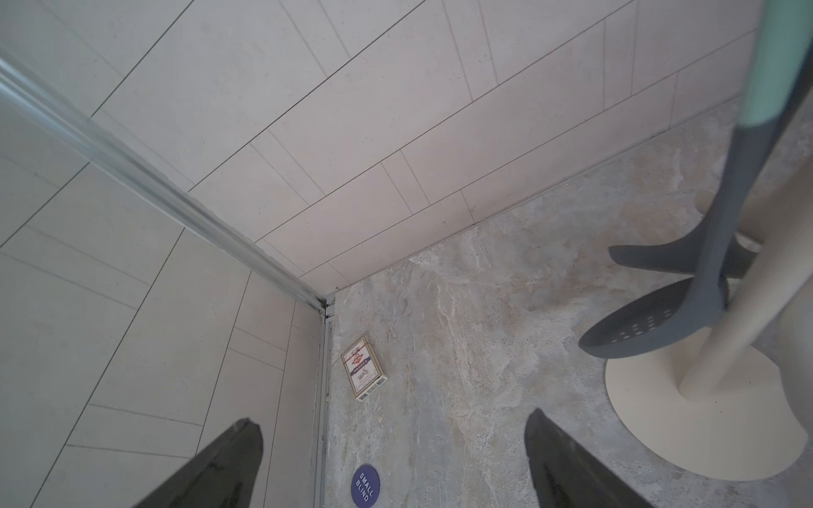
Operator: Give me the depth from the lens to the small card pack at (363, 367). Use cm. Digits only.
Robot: 48.2
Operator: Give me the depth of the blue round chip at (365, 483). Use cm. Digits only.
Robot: 40.0
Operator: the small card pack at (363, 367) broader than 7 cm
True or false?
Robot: False
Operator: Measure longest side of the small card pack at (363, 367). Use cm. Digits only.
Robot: 8.3
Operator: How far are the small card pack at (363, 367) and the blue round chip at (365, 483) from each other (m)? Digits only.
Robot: 0.151
